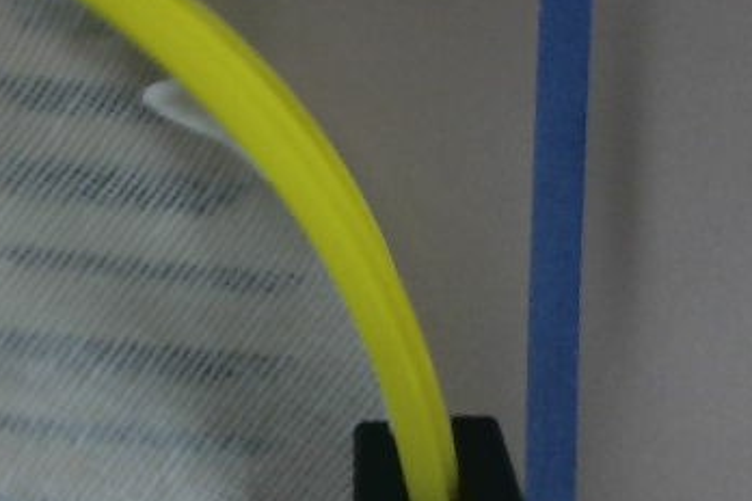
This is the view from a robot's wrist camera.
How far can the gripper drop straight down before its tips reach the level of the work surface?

The drop is 3.2 cm.

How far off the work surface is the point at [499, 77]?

Its height is 0.0 cm.

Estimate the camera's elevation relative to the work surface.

It's 18.8 cm up.

